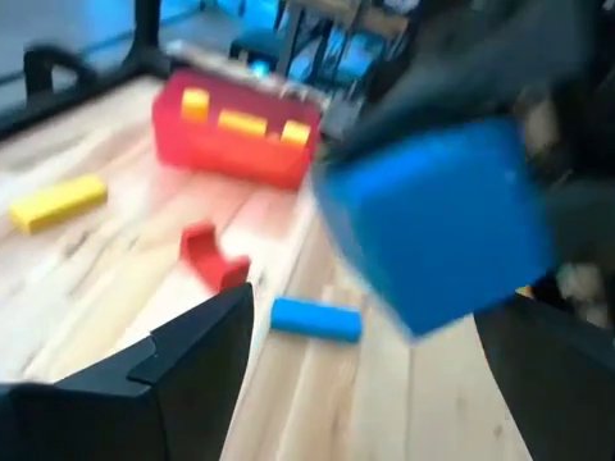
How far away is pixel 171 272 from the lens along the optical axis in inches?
14.16

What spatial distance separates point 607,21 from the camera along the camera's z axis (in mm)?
118

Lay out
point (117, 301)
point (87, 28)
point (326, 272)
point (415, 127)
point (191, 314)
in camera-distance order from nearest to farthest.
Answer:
point (191, 314) → point (415, 127) → point (117, 301) → point (326, 272) → point (87, 28)

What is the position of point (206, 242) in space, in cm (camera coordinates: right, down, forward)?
(-8.9, 1.1, 37.5)

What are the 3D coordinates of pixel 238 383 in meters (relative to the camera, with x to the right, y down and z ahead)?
(-0.016, 0.035, 0.096)

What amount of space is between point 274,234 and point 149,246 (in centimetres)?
12.4

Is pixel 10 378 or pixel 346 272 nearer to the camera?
pixel 10 378

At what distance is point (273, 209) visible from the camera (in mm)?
474

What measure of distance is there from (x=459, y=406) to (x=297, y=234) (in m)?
0.23

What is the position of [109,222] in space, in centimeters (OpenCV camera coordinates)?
(-18.1, -0.8, 38.7)

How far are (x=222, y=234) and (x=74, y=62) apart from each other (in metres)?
0.34

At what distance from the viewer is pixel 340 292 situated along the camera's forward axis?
1.303 feet

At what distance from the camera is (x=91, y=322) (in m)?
0.30

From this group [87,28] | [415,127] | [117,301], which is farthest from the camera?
[87,28]

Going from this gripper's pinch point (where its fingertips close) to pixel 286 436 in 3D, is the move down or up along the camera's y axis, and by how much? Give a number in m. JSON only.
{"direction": "down", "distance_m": 0.118}

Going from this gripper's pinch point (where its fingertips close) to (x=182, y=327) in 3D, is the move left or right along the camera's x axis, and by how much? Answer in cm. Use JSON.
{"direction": "left", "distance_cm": 3.8}

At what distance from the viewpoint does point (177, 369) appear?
65mm

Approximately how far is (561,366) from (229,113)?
21.36 inches

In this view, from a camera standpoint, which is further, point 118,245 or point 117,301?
point 118,245

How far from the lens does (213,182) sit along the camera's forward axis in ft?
1.58

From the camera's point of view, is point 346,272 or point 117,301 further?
point 346,272

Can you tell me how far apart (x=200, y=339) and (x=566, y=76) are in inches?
4.64

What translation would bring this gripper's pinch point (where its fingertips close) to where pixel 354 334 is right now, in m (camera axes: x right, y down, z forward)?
(0.025, 0.067, 0.235)

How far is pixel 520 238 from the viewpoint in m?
0.08

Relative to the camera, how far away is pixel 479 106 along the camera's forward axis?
0.11m

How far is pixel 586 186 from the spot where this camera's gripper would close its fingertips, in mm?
86

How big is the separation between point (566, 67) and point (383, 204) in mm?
79
